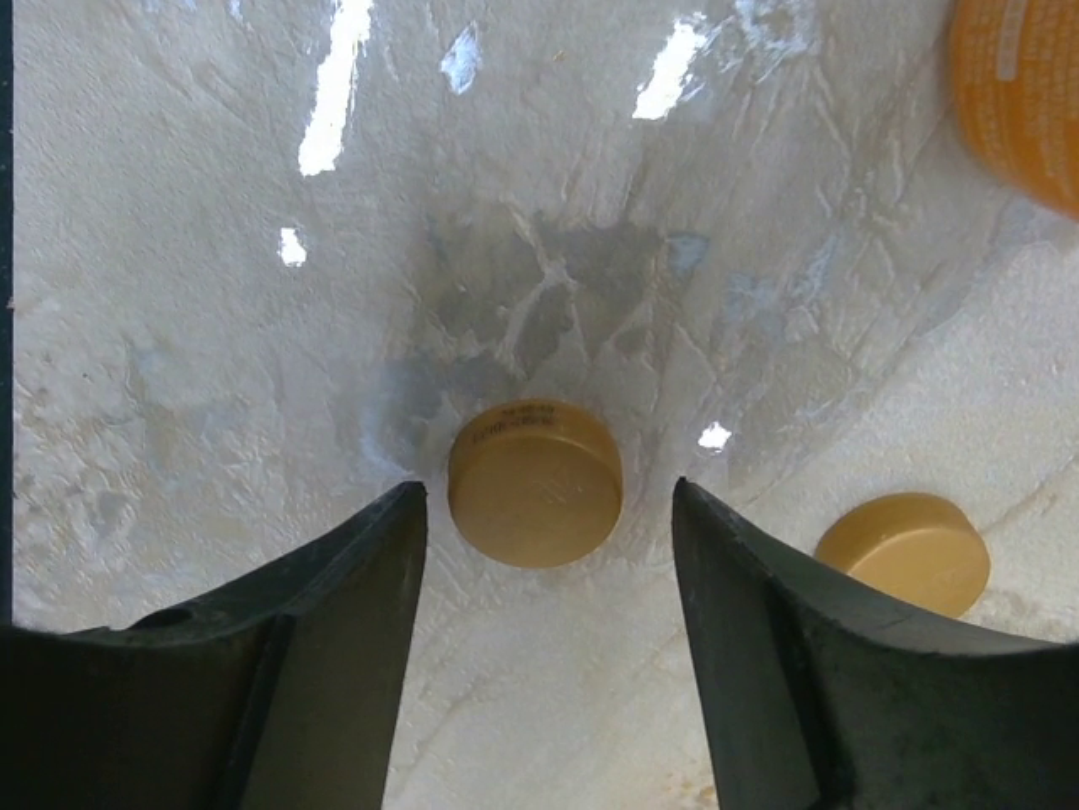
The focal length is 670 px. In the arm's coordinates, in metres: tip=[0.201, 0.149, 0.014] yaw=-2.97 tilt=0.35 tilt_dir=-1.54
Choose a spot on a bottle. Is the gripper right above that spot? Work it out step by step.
Bottle: pixel (1014, 46)
Where the gripper would land: (546, 494)
Gap right in the picture ≈ 0.069 m
Gap up in the picture ≈ 0.088 m
Picture right, in the arm's axes = (cos(yaw), sin(yaw)) = (cos(-2.97), sin(-2.97)) = (-0.985, -0.171)
Picture up, in the arm's axes = (-sin(yaw), cos(yaw)) = (0.171, -0.985)
Move = gap right · picture right + gap up · picture up = 0.069 · (-0.985, -0.171) + 0.088 · (0.171, -0.985) = (-0.053, -0.098) m
Target = tip + move = (0.201, 0.149) + (-0.053, -0.098) = (0.148, 0.051) m
Length of the move = √((-0.053)² + (-0.098)²) = 0.111 m
Lined up (within 0.02 m)? 0.111 ≥ 0.02, so no
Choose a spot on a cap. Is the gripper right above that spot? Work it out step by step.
Cap: pixel (533, 464)
Where the gripper would land: (546, 494)
Gap right in the picture ≈ -0.004 m
Gap up in the picture ≈ 0.009 m
Picture right, in the arm's axes = (cos(yaw), sin(yaw)) = (cos(-2.97), sin(-2.97)) = (-0.985, -0.171)
Picture up, in the arm's axes = (-sin(yaw), cos(yaw)) = (0.171, -0.985)
Move = gap right · picture right + gap up · picture up = -0.004 · (-0.985, -0.171) + 0.009 · (0.171, -0.985) = (0.005, -0.008) m
Target = tip + move = (0.201, 0.149) + (0.005, -0.008) = (0.206, 0.141) m
Length of the move = √(0.005² + (-0.008)²) = 0.009 m
Lined up (within 0.02 m)? 0.009 < 0.02, so yes
